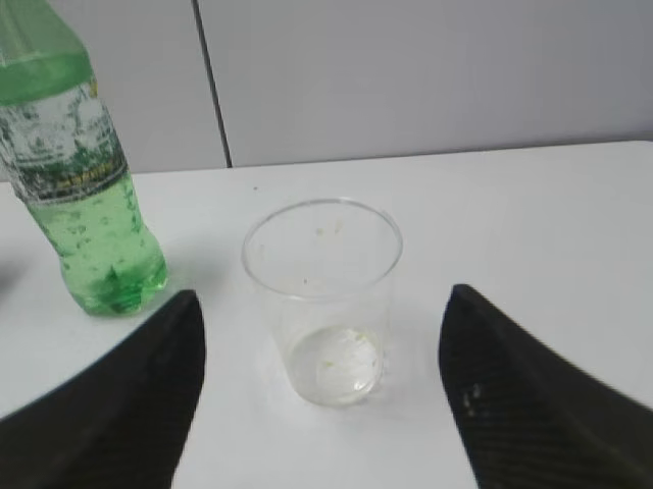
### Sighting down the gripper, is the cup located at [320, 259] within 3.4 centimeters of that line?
Nope.

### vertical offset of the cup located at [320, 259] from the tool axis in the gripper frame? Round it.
Down: 5 centimeters.

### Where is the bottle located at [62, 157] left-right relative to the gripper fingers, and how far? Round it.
Left: 13 centimeters.

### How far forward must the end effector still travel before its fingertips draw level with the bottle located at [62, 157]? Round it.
14 centimeters.

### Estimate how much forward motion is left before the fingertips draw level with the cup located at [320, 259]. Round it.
14 centimeters.

